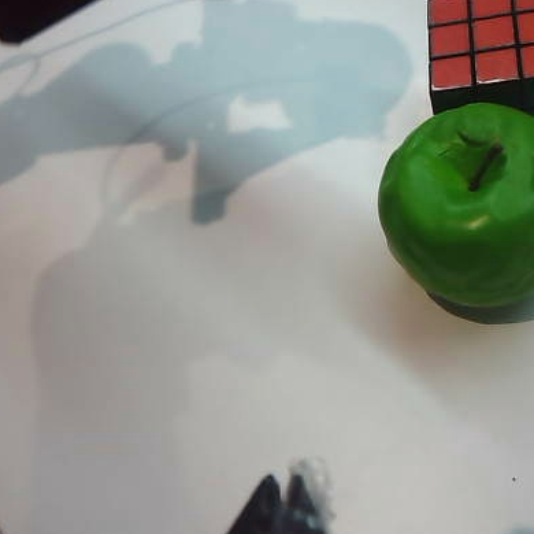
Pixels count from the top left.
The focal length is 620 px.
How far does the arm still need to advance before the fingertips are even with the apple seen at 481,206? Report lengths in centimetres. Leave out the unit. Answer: 13.6
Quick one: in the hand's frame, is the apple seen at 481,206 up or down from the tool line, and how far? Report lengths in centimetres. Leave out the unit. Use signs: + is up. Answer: -2.3
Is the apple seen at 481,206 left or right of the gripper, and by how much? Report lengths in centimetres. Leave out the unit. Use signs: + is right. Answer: 5.5
